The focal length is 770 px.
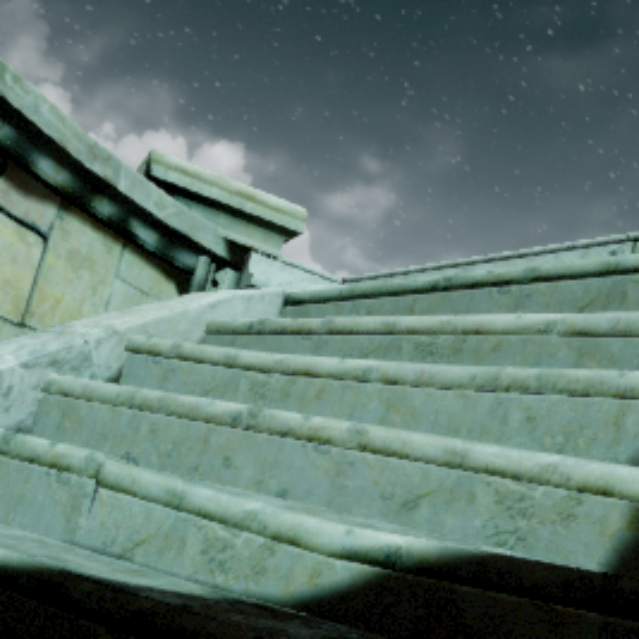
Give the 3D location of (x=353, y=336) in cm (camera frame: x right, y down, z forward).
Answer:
(10, 7, 306)

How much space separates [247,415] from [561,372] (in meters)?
0.87

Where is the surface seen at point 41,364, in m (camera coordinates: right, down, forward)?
(-1.03, 0.17, 2.68)

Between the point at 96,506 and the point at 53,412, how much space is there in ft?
2.60

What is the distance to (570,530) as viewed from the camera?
1.89m

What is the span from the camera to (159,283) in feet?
12.7

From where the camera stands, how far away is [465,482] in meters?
2.02

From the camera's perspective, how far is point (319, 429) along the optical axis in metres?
2.20

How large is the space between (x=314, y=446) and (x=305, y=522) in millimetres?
424

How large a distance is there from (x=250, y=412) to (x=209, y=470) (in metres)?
0.22

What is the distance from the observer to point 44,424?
265cm

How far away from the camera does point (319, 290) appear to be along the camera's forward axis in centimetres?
378

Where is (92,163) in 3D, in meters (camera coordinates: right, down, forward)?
(-1.02, -0.69, 3.32)

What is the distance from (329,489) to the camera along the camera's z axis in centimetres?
215

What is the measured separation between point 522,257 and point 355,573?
2.18 meters

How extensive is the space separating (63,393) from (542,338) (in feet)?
5.29

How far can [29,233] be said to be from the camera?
317 cm

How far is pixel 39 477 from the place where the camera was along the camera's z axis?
2069 mm
